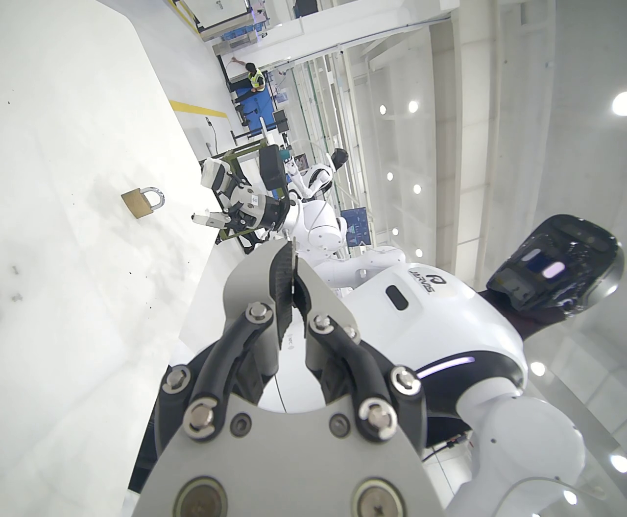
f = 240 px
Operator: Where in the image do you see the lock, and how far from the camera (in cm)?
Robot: (142, 203), 38 centimetres
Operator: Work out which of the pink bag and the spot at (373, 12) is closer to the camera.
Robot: not in this picture
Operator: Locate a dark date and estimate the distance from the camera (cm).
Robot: dark date not found
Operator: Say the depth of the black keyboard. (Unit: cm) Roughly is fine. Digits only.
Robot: not found
